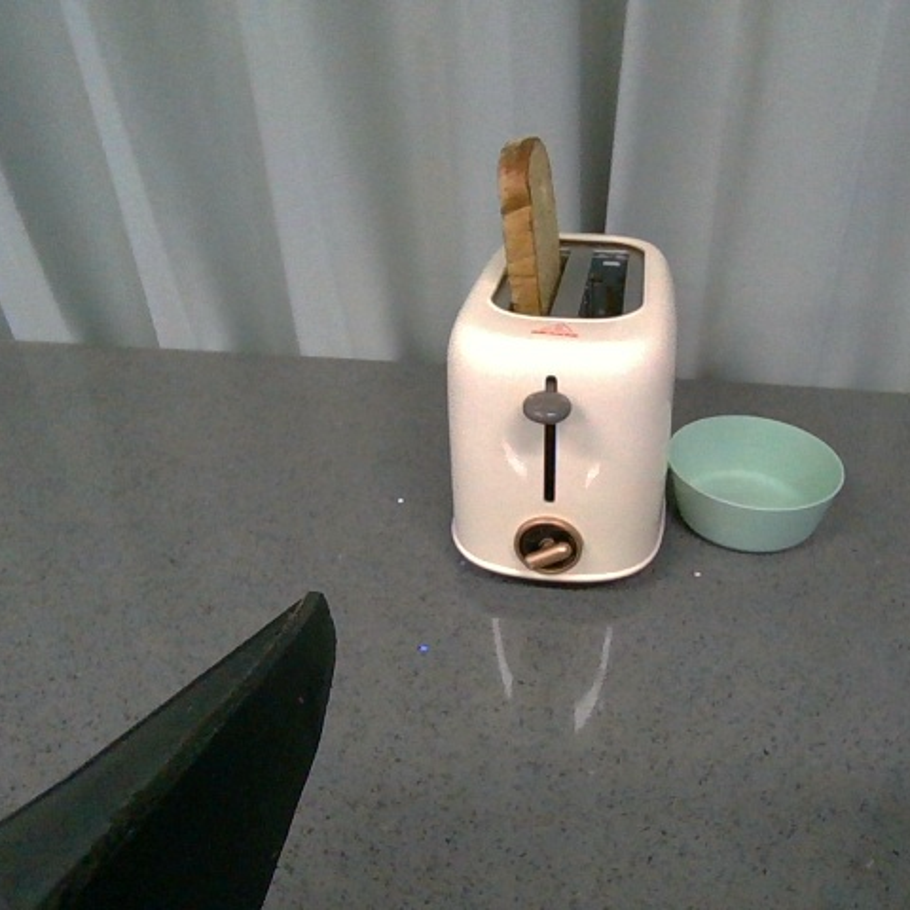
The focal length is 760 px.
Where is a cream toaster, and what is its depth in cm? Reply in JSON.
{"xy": [558, 397], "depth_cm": 37.3}
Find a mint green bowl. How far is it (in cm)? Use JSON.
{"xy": [757, 482], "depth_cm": 57.1}
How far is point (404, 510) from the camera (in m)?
0.539
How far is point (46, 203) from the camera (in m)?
0.702
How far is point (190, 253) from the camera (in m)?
0.706
